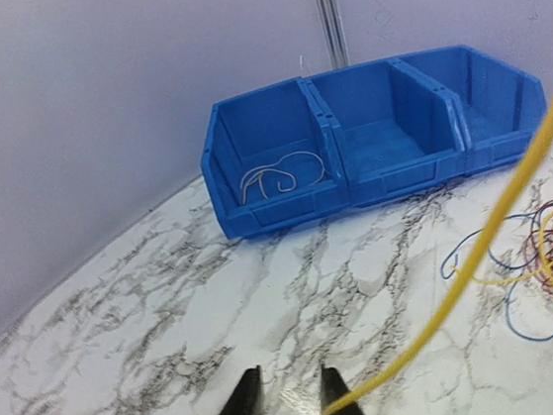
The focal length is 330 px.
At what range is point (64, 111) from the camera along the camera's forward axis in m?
0.43

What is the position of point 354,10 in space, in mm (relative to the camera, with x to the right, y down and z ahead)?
(171, -439, 642)

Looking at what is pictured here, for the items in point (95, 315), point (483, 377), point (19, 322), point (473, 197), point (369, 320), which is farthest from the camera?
point (19, 322)

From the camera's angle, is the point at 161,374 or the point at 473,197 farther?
the point at 473,197

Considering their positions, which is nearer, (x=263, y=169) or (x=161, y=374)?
(x=161, y=374)

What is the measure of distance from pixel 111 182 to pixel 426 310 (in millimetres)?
501

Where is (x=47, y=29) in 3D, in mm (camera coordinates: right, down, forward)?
(-338, -260, 364)

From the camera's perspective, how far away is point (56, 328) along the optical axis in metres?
0.40

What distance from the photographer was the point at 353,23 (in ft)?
2.19

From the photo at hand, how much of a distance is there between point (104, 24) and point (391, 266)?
525 millimetres

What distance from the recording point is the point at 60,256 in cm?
49.0

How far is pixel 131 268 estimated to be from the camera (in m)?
0.45

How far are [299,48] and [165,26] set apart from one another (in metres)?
0.31

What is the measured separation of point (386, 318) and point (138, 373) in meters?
0.27

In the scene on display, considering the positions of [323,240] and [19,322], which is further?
[19,322]

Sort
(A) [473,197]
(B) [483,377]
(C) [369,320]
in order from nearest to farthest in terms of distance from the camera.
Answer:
1. (B) [483,377]
2. (C) [369,320]
3. (A) [473,197]

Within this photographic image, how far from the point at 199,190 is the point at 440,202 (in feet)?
1.24

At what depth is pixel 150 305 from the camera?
385mm

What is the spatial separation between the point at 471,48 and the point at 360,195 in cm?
36.4

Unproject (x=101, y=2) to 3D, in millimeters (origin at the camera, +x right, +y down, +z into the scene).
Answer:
(-272, -313, 400)

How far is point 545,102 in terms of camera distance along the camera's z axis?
1.082 feet

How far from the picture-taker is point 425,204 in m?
0.38

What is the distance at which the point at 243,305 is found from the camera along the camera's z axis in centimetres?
34.9
